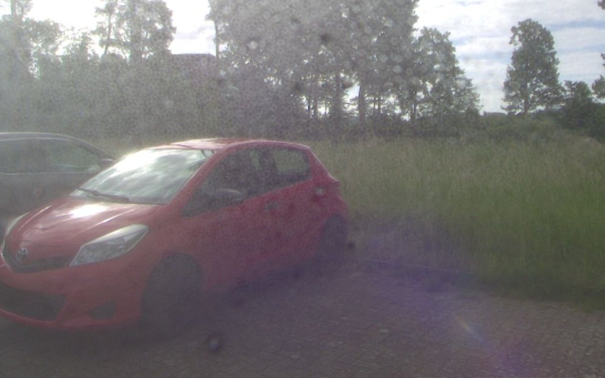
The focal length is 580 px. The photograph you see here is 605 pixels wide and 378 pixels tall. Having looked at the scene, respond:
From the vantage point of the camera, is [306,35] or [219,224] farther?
[306,35]

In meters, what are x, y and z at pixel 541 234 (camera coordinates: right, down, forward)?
(2.65, 0.48, 6.54)

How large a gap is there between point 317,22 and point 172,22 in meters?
27.7

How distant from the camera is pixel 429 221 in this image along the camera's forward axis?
7.72 metres

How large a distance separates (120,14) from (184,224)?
7167 centimetres

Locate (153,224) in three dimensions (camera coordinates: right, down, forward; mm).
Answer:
(-1136, 253, 4476)

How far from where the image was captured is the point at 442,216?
7.27m

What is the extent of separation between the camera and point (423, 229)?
7215 mm

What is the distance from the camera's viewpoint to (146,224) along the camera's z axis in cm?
444

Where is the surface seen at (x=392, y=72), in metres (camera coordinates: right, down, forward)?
(7.66, -9.54, 48.74)

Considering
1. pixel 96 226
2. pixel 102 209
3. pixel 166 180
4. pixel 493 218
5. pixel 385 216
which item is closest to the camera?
pixel 96 226

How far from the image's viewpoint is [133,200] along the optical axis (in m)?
4.76

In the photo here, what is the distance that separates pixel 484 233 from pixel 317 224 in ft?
6.63

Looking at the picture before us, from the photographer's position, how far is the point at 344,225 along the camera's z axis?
6966 millimetres

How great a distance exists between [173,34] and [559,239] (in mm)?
64635

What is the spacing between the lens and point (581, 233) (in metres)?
6.48

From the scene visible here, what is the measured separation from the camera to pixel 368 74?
191ft

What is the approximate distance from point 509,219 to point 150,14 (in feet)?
218

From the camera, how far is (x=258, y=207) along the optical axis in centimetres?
547

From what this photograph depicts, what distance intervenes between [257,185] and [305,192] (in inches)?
24.5

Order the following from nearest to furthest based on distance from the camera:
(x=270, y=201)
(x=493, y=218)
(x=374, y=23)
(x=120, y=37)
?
1. (x=270, y=201)
2. (x=493, y=218)
3. (x=374, y=23)
4. (x=120, y=37)

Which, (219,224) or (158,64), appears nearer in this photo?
(219,224)

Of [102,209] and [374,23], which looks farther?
[374,23]
